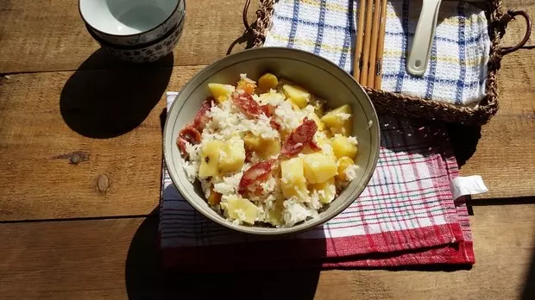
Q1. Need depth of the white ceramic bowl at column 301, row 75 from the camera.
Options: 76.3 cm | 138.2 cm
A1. 76.3 cm

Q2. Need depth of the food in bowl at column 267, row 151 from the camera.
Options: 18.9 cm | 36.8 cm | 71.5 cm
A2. 71.5 cm

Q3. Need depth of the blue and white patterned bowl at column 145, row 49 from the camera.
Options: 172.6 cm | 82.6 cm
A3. 82.6 cm

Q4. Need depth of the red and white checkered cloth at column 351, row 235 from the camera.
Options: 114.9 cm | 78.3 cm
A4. 78.3 cm

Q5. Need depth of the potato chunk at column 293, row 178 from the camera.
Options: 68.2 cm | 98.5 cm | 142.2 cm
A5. 68.2 cm

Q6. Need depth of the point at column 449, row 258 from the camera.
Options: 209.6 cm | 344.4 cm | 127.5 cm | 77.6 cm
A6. 77.6 cm

